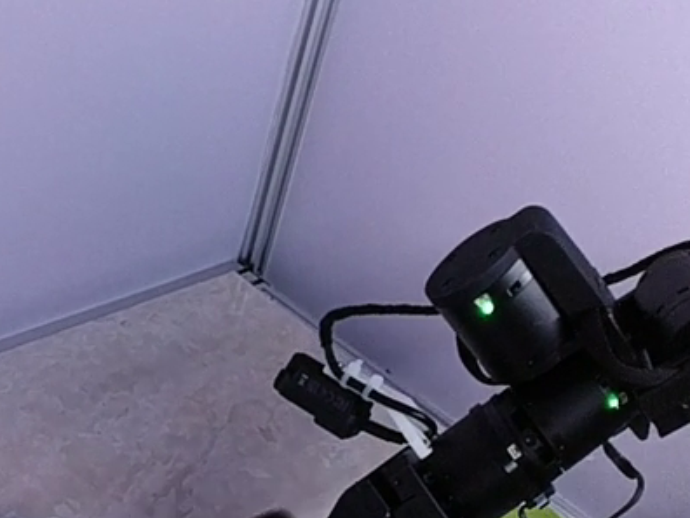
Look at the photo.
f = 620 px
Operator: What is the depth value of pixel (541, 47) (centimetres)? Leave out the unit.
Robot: 60.4
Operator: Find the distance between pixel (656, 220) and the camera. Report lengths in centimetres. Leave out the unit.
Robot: 57.7
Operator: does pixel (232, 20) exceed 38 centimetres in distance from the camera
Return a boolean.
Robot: true
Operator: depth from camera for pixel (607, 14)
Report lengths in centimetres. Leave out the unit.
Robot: 55.2
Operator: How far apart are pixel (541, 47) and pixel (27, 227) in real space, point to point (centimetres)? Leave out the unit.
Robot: 56.1
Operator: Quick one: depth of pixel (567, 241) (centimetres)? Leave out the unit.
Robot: 27.1
